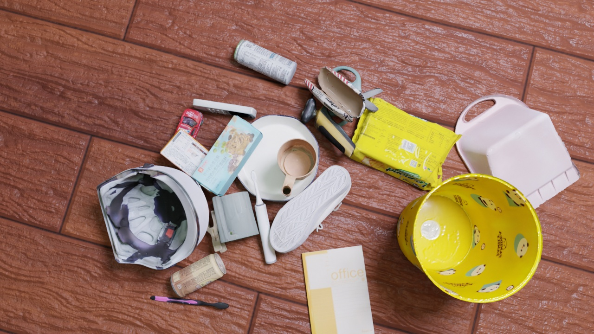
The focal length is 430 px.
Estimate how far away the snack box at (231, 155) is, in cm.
96.7
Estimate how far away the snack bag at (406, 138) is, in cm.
100.1
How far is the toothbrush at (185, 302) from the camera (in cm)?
99.8
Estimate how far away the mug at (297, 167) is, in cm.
93.4
